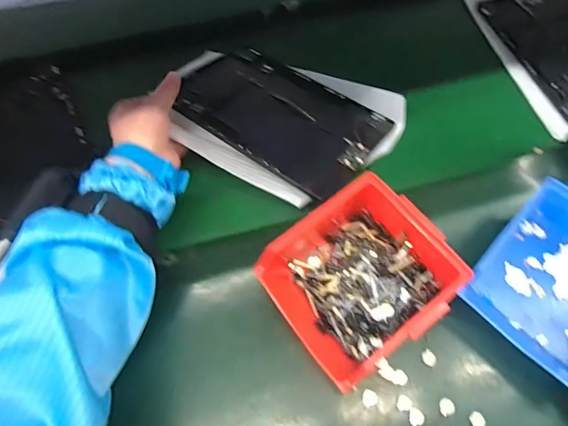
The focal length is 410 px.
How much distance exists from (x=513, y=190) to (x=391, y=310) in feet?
0.598

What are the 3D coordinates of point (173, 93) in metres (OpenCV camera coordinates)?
(-0.111, -0.123, 0.418)

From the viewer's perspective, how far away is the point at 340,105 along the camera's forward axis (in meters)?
0.482

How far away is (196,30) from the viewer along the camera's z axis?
0.536 meters

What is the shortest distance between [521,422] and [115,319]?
322 millimetres

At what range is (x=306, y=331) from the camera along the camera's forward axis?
0.356 meters

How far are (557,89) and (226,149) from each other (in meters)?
0.402

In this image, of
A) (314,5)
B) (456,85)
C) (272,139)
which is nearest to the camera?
(272,139)

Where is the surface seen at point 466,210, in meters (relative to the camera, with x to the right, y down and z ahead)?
(0.183, -0.003, 0.404)

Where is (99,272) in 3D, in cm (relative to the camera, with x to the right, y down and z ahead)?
(-13.4, 4.2, 31.8)

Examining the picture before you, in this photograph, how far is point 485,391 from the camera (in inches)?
13.48

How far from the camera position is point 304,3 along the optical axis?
0.568 metres

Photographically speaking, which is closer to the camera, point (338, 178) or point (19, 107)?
point (338, 178)

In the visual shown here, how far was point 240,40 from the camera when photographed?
54.1 cm

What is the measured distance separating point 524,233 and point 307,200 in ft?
0.696

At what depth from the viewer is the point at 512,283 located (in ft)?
1.226

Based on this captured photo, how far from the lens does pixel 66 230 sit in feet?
1.005

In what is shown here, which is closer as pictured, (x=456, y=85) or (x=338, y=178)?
(x=338, y=178)

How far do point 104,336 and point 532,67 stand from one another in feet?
1.798

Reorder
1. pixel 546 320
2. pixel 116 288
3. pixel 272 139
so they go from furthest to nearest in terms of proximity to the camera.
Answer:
pixel 272 139 > pixel 546 320 > pixel 116 288

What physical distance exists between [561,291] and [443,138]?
0.214 m

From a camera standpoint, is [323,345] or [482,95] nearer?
[323,345]

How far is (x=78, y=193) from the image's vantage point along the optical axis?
34.9 cm
